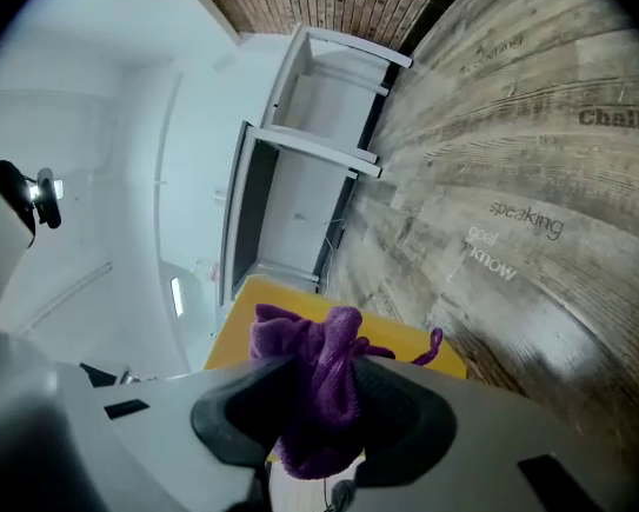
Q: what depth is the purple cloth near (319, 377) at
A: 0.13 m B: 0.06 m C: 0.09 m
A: C
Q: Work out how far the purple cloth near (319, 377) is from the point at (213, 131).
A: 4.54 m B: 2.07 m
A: B
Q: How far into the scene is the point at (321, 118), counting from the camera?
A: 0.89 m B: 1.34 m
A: B
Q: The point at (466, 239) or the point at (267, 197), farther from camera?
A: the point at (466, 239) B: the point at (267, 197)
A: B
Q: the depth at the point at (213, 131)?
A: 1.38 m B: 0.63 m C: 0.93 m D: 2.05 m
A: A
